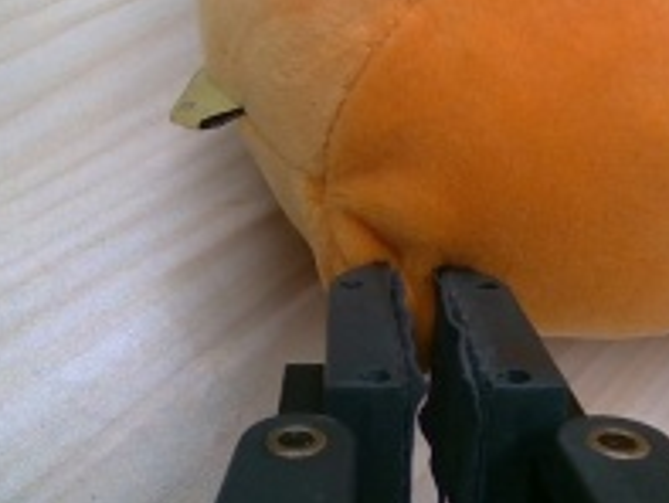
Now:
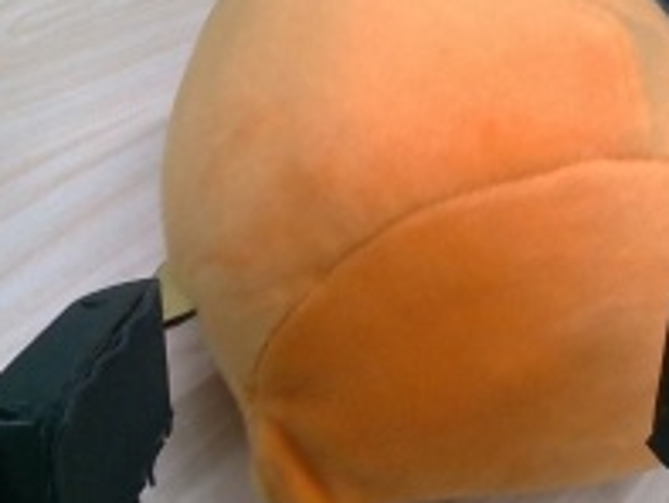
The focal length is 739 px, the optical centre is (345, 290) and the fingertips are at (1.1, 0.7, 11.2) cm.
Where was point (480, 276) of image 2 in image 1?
out of view
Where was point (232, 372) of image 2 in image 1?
[293, 164]
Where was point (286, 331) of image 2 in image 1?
[370, 76]
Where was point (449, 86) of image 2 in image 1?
out of view
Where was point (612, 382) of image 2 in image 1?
out of view
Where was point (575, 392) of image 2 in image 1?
out of view
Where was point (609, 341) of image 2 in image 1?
out of view
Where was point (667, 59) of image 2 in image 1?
out of view
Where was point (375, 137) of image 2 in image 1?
out of view
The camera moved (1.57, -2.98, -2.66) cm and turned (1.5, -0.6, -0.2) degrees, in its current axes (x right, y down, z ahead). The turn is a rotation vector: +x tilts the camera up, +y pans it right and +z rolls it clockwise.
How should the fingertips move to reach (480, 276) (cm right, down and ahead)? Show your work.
In image 1: out of view, so can't triangulate
Depth by eye ≈ 11.4 cm
Right of the camera = (x - centre x) * depth / focal length = (480 - 345) * 11.4 / 739 = 2.1 cm
Down from the camera = (y - centre y) * depth / focal length = (276 - 290) * 11.4 / 739 = -0.2 cm
Offset = (right, down, depth) - fingertips = (2.1, -0.2, 11.4) - (1.1, 0.7, 11.2) = (1.0, -0.9, 0.2) cm
If I closed now, would that point be between the fingertips? yes
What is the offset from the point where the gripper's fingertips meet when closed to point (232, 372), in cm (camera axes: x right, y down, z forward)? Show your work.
In image 1: (293, 164)
Lens distortion: small
With the camera's turn undone = (293, 164) rotated by (-1.5, 0.6, 0.2) degrees = (301, 184)
Parallax in y = 184 - 372 = -188 px
Pixels from centre = 184 - 290 = -106 px
Depth = (focal length * move down - pixels from centre * move ahead) / parallax = (739 * (-2.98) - (-106) * (-2.66)) / (-188) = (-2202.22 - 281.96) / (-188) = -2484.18 / (-188) = 13.2 cm
Right of the camera = (x - centre x) * depth / focal length = (232 - 345) * 13.2 / 739 = -2.0 cm
Down from the camera = (y - centre y) * depth / focal length = (372 - 290) * 13.2 / 739 = 1.5 cm
Offset = (right, down, depth) - fingertips = (-2.0, 1.5, 13.2) - (1.1, 0.7, 11.2) = (-3.1, 0.8, 2.0) cm
If I closed now, would that point be between the fingertips? no
